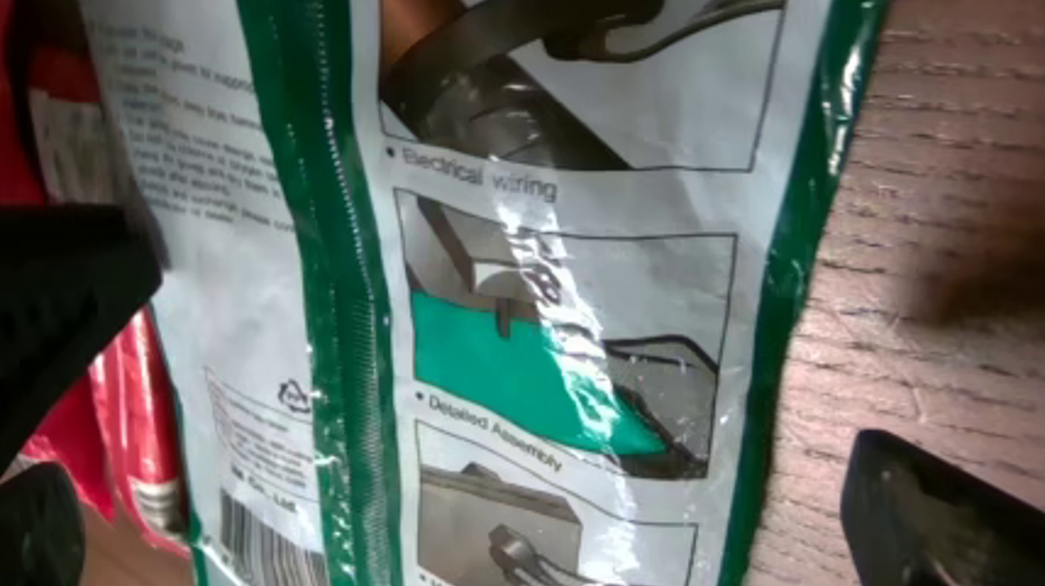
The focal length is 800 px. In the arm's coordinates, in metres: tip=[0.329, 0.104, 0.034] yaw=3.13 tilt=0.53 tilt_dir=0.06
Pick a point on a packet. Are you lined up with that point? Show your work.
Packet: pixel (528, 47)
Going straight down, the gripper lands at: (573, 346)
Offset right in the image ≈ -0.011 m
Offset up in the image ≈ 0.046 m
Image right, in the arm's axes = (cos(yaw), sin(yaw)) = (cos(3.13), sin(3.13)) = (-1.000, 0.012)
Image up, in the arm's axes = (-sin(yaw), cos(yaw)) = (-0.012, -1.000)
Move = offset right × image right + offset up × image up = -0.011 × (-1.000, 0.012) + 0.046 × (-0.012, -1.000) = (0.010, -0.046) m
New position = tip + move = (0.329, 0.104) + (0.010, -0.046) = (0.339, 0.058) m
Length of the move = √(0.010² + (-0.046)²) = 0.047 m
Lined up (within 0.02 m)? 0.047 ≥ 0.02, so no
